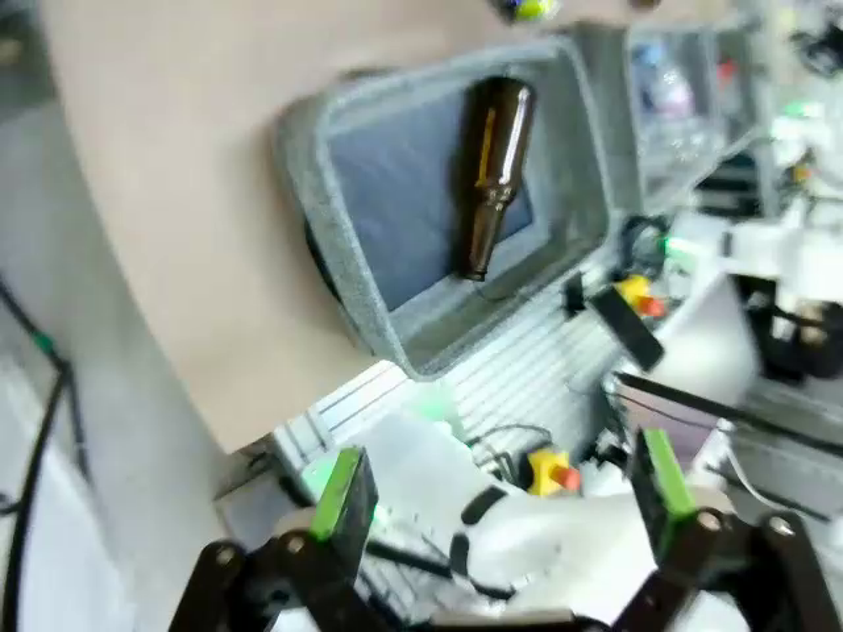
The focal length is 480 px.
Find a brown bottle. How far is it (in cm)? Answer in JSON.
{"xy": [510, 98], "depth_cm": 39.6}
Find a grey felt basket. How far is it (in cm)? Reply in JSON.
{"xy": [366, 150], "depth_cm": 37.6}
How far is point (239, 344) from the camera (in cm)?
36.1
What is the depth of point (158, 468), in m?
1.217
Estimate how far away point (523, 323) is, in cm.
75.9
